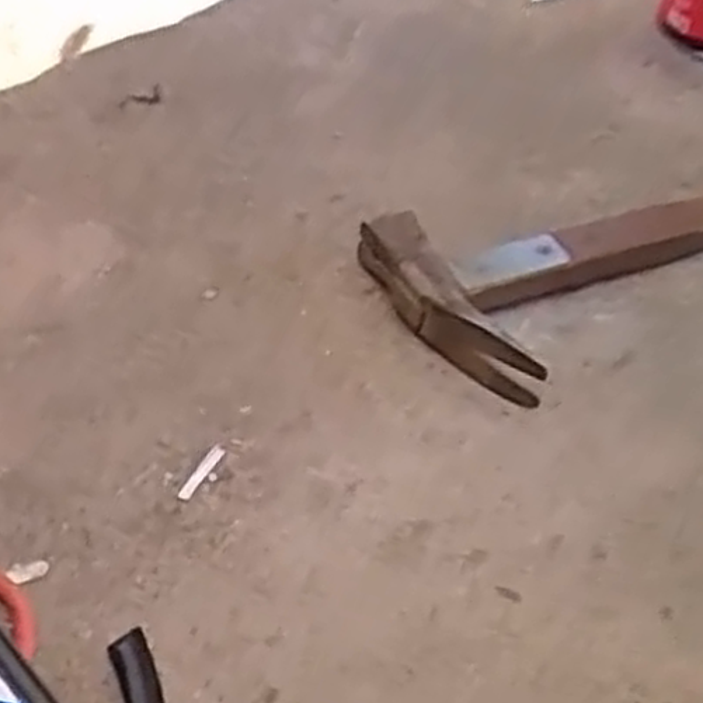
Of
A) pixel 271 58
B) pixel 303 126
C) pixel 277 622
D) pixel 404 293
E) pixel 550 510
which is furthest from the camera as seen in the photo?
pixel 271 58

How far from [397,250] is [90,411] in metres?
0.19

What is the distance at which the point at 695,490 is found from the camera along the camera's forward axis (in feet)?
1.75

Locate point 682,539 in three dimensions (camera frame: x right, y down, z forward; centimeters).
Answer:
(15.1, 8.6, 50.9)

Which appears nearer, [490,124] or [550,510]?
[550,510]

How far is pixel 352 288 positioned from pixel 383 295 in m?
0.02

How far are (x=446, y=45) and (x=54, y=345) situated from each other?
1.395 feet

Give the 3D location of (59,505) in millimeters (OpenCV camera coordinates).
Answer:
(-139, 73, 509)

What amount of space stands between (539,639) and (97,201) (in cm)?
40.5

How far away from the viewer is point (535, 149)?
749mm

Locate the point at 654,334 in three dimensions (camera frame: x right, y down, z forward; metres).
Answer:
(0.162, -0.008, 0.613)

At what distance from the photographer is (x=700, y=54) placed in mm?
804

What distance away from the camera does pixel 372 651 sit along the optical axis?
1.512 ft

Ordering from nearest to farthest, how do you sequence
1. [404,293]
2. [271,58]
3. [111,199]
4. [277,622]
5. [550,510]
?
[277,622]
[550,510]
[404,293]
[111,199]
[271,58]

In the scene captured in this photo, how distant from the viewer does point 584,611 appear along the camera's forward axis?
0.48 metres

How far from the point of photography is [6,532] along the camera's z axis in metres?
0.49

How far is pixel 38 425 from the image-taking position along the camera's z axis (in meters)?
0.55

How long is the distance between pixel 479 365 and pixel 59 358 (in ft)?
0.73

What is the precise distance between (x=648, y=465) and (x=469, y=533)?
0.336ft

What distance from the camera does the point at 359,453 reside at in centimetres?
54.2

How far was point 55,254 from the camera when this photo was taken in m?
0.65

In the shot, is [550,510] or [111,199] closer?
[550,510]

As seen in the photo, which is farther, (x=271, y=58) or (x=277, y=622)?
(x=271, y=58)
